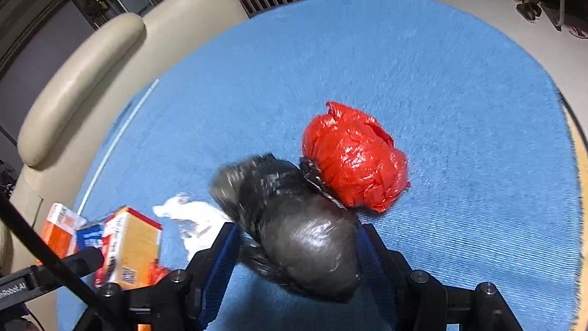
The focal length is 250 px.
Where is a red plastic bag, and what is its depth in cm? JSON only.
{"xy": [356, 155], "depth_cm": 13.9}
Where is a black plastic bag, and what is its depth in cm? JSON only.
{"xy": [307, 249], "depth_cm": 11.2}
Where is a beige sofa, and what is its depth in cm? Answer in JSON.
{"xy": [88, 78], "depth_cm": 45.0}
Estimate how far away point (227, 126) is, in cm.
29.1
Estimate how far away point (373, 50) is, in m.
0.262
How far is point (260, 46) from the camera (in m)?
0.404
